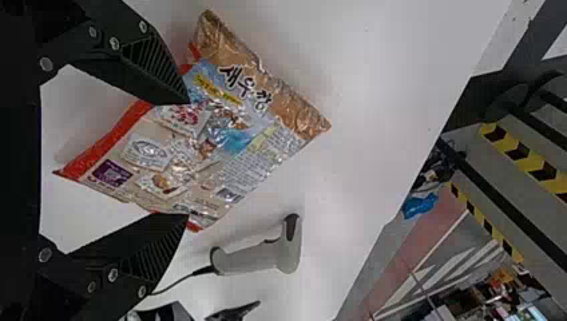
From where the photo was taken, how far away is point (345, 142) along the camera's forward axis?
1.370 ft

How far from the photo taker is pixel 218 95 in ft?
0.833

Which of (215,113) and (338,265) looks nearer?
(215,113)

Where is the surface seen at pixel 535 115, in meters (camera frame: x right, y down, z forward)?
(1.953, -0.337, 2.227)

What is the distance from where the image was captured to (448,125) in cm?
195.2

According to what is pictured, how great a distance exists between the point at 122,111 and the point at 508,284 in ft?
31.559

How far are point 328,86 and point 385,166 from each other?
23.9 centimetres

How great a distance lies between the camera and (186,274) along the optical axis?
53.9 centimetres

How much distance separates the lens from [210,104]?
0.258 m

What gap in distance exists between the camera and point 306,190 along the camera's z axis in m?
0.471

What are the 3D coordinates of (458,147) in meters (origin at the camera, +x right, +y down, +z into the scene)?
(1.349, -0.088, 2.231)

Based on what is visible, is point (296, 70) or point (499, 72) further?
point (499, 72)

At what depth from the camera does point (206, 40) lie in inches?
8.80

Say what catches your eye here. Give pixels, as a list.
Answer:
- cable (203, 272)

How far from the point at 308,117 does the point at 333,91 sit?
0.062m

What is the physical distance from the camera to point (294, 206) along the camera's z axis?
49.4cm

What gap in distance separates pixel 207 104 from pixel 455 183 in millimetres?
2716

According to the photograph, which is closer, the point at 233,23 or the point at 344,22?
the point at 233,23
